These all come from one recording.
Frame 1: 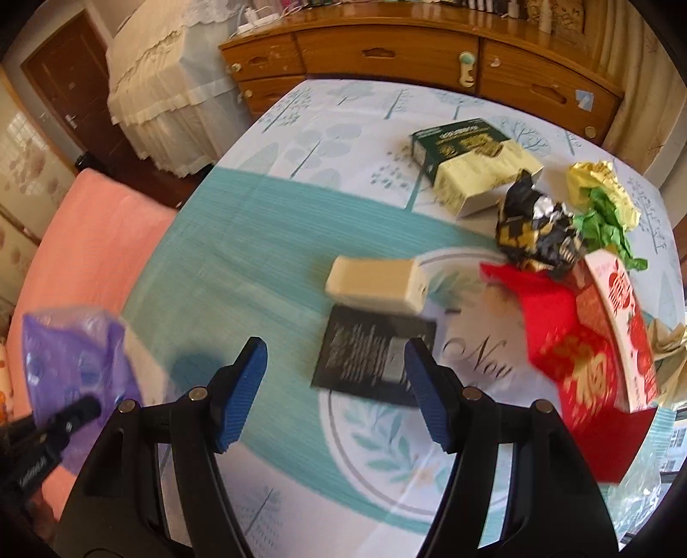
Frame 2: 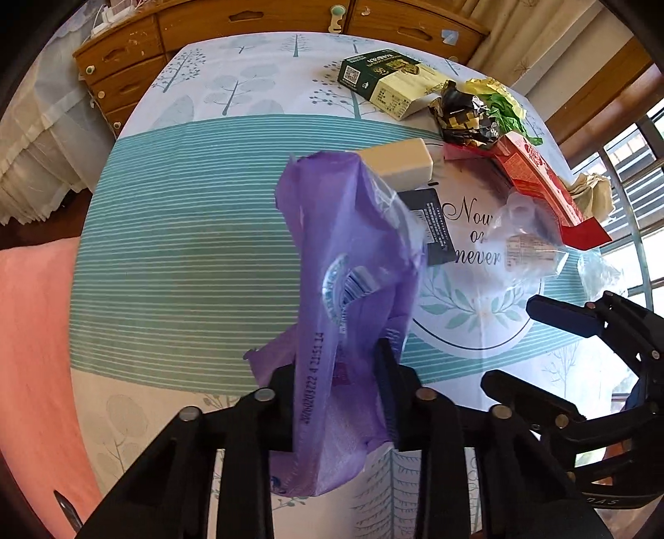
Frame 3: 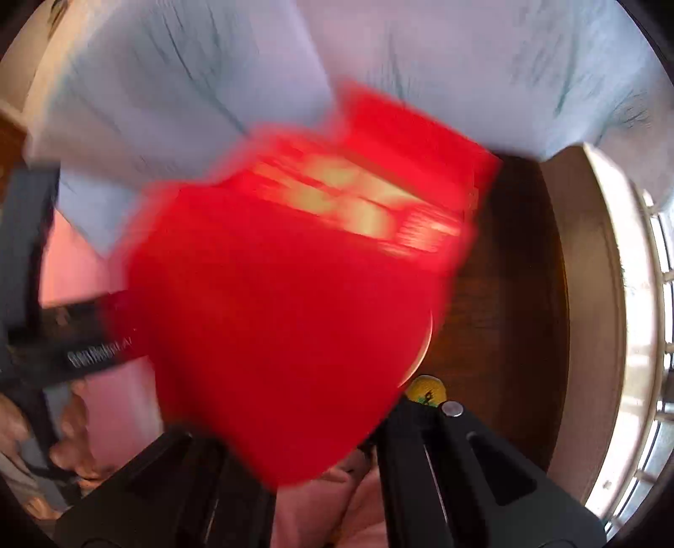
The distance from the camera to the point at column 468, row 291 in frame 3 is 577 millimeters.
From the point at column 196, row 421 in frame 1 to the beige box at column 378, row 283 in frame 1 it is 115 millimeters.
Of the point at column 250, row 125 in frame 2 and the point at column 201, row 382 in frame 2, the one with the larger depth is the point at column 250, row 125 in frame 2.
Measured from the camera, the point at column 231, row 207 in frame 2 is 163 millimeters away.
